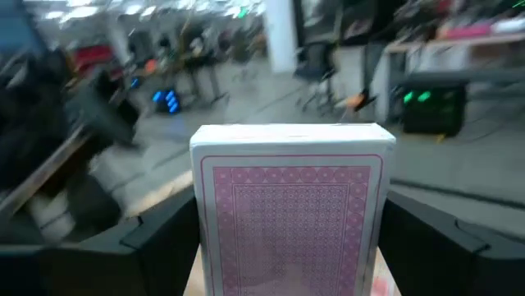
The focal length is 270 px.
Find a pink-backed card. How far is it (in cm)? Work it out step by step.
Pixel: (290, 183)
Edge pixels: (199, 210), (381, 210)
Apparent size = 381 − 199 = 182 px
Actual size ≈ 6.2 cm
Distance = focal length × actual size ÷ apparent size = 270 × 6.2 ÷ 182 = 9.2 cm
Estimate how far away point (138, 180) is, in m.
2.899
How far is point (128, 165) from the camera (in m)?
3.298
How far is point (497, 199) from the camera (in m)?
1.717
